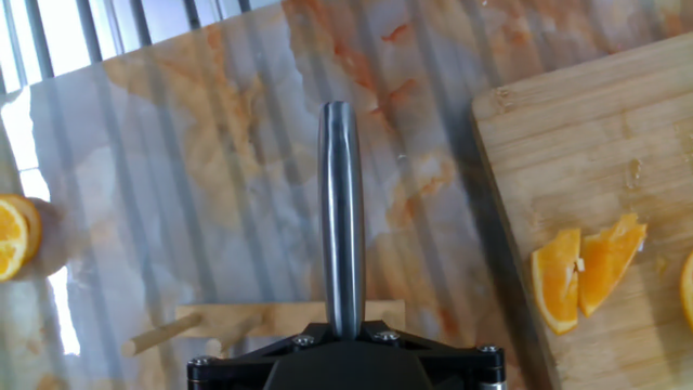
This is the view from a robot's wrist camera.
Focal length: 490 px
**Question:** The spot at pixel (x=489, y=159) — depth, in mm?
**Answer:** Approximately 335mm.

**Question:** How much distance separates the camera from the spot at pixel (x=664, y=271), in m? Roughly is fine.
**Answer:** Approximately 0.32m.

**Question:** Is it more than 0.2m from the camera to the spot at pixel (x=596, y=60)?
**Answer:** Yes.

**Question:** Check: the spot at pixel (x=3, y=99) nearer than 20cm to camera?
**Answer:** No.

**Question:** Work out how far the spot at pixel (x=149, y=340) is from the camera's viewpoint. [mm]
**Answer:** Approximately 358mm.

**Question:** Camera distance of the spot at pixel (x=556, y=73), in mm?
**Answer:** Approximately 338mm.

